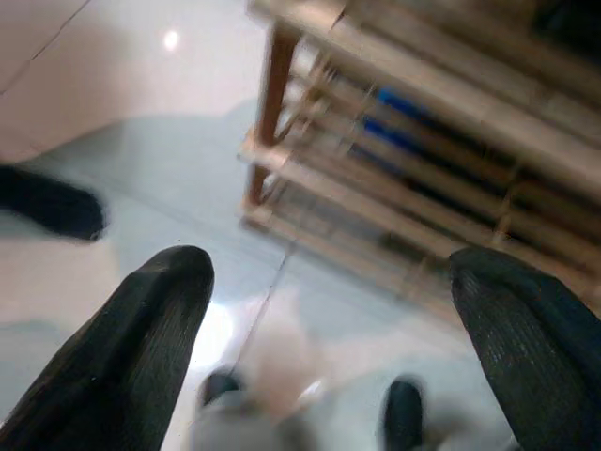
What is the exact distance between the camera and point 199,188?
0.662 metres

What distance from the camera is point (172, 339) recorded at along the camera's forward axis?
0.256 ft

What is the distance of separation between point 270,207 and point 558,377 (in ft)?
1.971

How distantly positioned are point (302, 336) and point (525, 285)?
0.591 m

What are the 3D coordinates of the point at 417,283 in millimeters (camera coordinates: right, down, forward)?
(197, 102, 663)

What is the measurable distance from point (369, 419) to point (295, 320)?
0.655ft

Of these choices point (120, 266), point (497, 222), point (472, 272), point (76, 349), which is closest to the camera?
point (76, 349)

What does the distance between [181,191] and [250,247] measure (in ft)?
0.508

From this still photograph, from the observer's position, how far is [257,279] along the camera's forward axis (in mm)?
642

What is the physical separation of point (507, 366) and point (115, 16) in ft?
3.292

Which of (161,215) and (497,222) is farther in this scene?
(161,215)

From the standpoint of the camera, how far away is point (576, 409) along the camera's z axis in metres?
0.061

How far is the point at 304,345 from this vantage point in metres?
0.633

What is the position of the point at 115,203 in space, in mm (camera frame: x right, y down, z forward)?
(-325, -36, 657)

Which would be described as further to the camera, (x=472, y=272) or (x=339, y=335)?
(x=339, y=335)

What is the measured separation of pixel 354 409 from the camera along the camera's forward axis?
0.623 m

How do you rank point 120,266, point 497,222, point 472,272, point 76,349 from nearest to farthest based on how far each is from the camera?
point 76,349 < point 472,272 < point 497,222 < point 120,266

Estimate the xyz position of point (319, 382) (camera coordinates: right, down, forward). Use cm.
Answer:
(2.6, 25.9, 62.5)

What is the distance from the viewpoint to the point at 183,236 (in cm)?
64.3

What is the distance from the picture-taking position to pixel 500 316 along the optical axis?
79mm

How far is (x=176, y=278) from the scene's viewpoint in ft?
0.257
